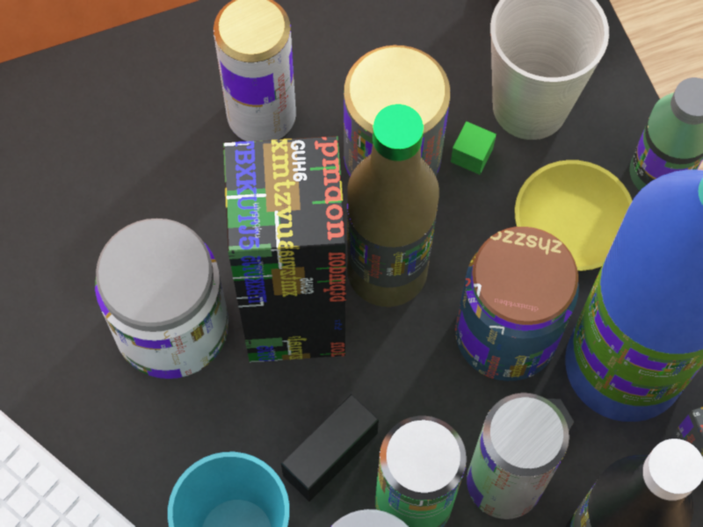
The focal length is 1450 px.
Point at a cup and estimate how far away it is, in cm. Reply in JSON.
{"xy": [543, 53], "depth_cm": 110.5}
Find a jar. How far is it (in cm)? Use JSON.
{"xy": [162, 298], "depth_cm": 94.6}
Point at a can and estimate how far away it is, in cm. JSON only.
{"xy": [256, 68], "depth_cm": 99.9}
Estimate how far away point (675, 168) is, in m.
1.045
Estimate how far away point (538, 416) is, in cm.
89.4
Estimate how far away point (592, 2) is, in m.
1.028
